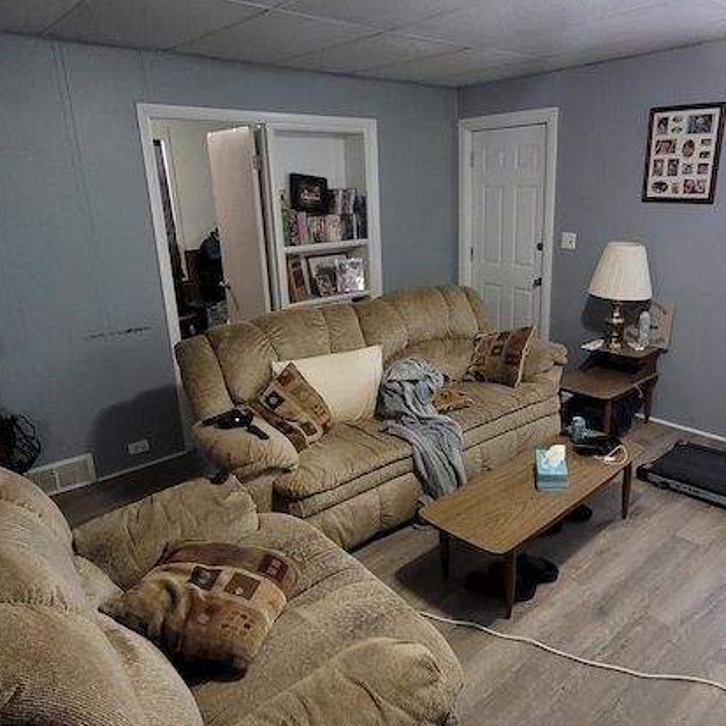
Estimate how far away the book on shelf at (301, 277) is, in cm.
425.0
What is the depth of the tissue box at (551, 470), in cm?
259.0
